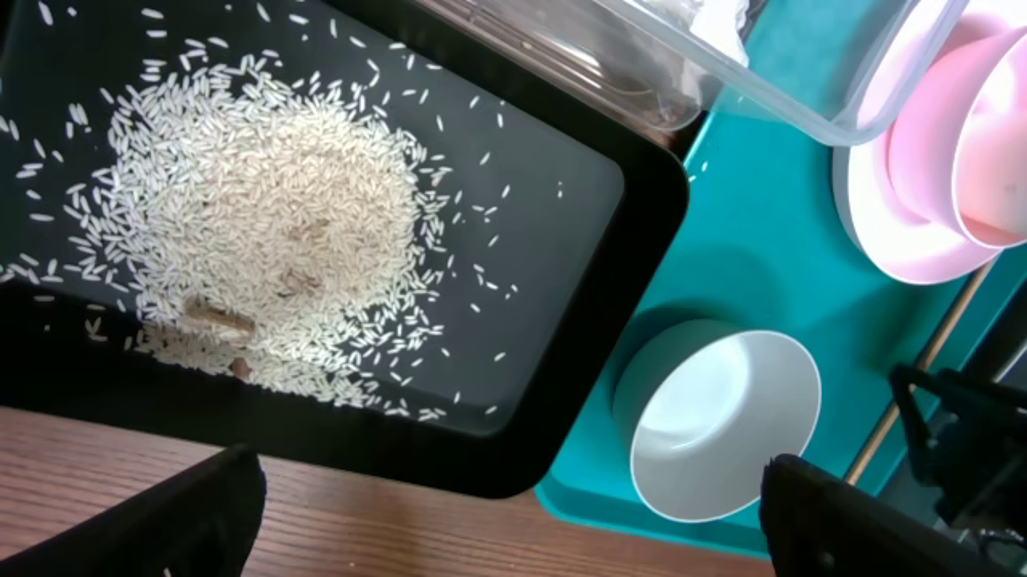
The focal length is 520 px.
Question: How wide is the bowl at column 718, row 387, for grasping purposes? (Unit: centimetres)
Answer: My estimate is 12 cm.

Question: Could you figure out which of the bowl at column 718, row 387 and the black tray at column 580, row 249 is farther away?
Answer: The bowl is further.

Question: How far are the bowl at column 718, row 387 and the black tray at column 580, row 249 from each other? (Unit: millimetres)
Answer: My estimate is 137 mm.

